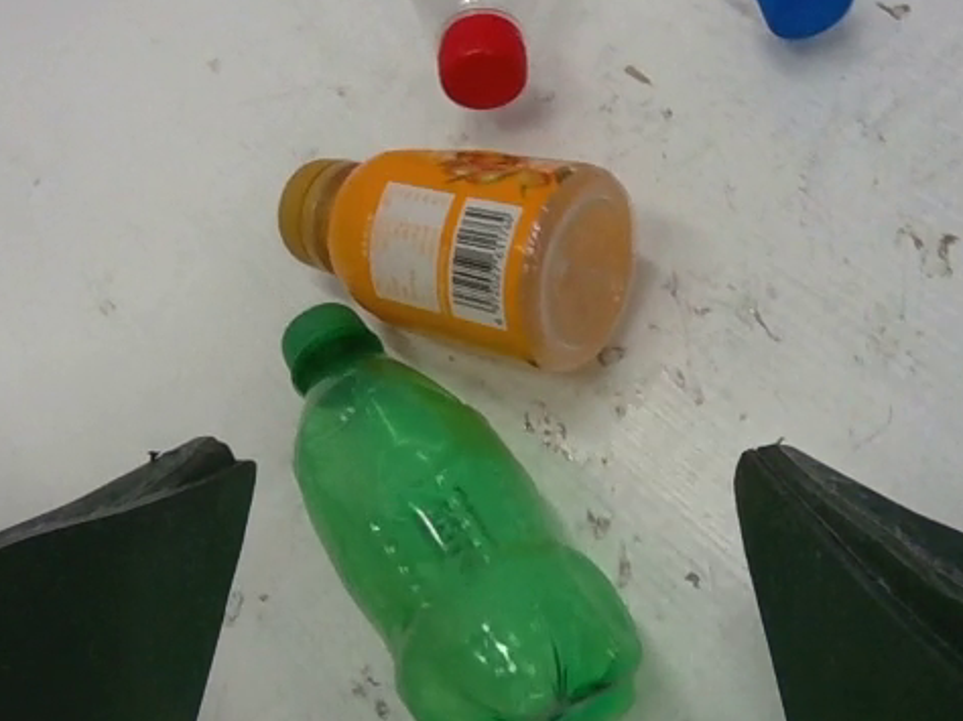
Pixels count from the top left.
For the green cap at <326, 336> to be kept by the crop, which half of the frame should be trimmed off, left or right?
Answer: right
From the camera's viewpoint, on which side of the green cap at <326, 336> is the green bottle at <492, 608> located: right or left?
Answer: right
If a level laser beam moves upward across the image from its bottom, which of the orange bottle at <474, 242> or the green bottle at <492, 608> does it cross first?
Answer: the green bottle
